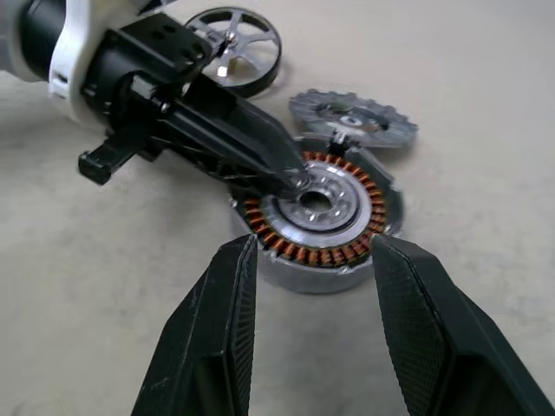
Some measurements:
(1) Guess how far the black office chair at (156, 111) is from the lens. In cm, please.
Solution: I can't see the black office chair here.
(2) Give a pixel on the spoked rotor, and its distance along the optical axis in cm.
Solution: (239, 38), 26.9 centimeters
